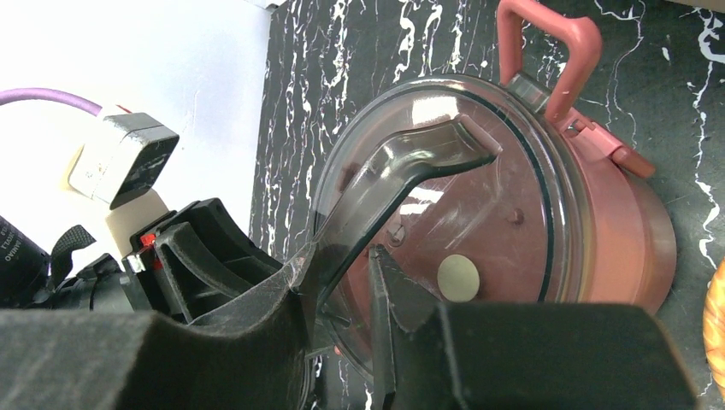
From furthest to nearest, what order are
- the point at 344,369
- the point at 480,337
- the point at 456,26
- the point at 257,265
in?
the point at 344,369 → the point at 456,26 → the point at 257,265 → the point at 480,337

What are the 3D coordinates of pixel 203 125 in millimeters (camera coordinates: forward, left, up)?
(717, 311, 161)

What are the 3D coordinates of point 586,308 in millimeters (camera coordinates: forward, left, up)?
(34, -21, -9)

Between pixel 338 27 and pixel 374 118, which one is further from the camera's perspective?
pixel 338 27

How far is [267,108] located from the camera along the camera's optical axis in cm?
72.0

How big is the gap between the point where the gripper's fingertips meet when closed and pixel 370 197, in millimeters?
29

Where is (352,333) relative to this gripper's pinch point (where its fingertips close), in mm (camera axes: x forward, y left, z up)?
(32, -3, -44)

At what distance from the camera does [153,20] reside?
0.66 meters

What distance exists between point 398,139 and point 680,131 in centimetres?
22.2

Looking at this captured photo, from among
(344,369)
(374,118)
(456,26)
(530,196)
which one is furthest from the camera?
(344,369)

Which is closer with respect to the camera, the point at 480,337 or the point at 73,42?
the point at 480,337

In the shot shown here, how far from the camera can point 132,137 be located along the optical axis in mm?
178

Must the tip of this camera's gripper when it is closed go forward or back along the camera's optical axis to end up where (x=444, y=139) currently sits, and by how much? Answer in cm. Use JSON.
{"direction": "back", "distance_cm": 2.1}

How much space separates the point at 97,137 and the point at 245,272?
0.11 metres

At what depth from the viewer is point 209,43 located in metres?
0.72

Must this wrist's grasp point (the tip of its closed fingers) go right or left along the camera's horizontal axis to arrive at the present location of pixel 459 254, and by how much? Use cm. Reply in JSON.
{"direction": "right", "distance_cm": 4.8}

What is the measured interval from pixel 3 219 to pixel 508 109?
24.4 centimetres

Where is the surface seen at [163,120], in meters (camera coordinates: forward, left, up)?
(0.673, 0.365, 0.161)

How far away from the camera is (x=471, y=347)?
0.03 meters

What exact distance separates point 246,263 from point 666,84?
299 millimetres

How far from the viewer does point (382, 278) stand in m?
0.10

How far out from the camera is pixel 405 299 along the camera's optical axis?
8.7cm

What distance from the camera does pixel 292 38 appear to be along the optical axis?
0.67 meters

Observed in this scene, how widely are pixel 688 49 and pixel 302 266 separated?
0.945 ft

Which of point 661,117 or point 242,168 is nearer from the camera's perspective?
point 661,117

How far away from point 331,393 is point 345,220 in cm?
42.0

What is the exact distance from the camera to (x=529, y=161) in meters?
0.13
